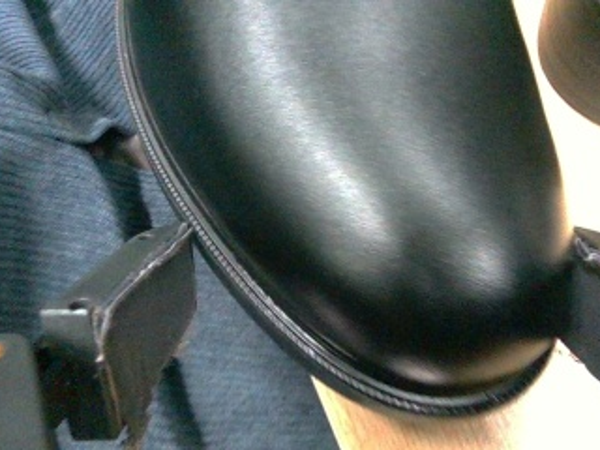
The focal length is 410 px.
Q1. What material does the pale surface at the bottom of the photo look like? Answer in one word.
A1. Wood

Q2. What's the range from the camera to the spot at (512, 212) (inches)? Answer in JSON.
A2. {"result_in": 2.9}

Q3. Report the depth value at the spot at (494, 366). Answer in inches. Answer in JSON.
A3. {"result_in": 3.4}

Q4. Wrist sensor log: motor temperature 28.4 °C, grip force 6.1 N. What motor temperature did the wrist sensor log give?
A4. The motor temperature was 28.4 °C.

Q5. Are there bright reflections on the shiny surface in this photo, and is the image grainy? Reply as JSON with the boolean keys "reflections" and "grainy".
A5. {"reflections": true, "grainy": true}

Q6. Depth-wise, which is further back, the spot seen at (15, 188) or the spot at (580, 261)? Answer in JSON.
A6. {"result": "spot seen at (15, 188)"}

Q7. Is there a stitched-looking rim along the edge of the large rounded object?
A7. Yes, a stitched-looking rim runs along its edge.

